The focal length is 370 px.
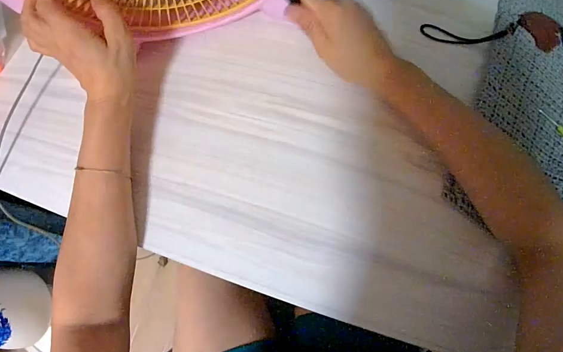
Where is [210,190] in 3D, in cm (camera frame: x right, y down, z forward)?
(-6.5, 1.3, 33.3)

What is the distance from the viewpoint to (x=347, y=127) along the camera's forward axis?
34.9cm

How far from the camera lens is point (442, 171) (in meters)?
0.327

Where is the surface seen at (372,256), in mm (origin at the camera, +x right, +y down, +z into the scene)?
(82, 67, 313)

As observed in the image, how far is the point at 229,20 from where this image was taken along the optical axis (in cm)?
37.4

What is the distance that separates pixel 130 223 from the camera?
0.986ft

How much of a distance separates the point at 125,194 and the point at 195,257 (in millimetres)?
85

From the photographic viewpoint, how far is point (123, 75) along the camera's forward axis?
0.293m

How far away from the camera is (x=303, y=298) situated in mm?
304

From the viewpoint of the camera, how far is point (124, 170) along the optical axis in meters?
0.303

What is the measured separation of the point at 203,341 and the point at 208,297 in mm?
71

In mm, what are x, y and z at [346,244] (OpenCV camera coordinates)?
(59, 58, 318)

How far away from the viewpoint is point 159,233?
323 millimetres

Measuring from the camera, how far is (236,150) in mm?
345
